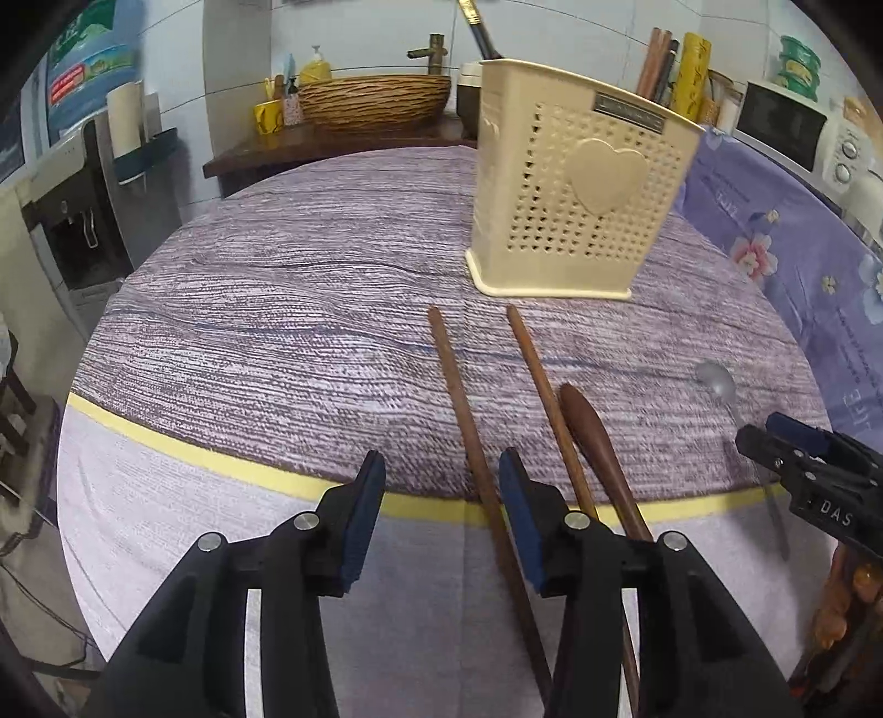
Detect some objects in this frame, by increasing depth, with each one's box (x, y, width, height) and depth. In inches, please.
brown wooden chopstick: [428, 306, 123, 399]; 4.8 in
brown wooden chopstick: [559, 383, 94, 158]; 6.1 in
beige plastic basket: [466, 59, 236, 240]; 6.3 in
metal spoon: [695, 360, 95, 201]; 7.7 in
woven basin: [299, 75, 152, 55]; 20.9 in
yellow mug: [253, 99, 31, 36]; 26.8 in

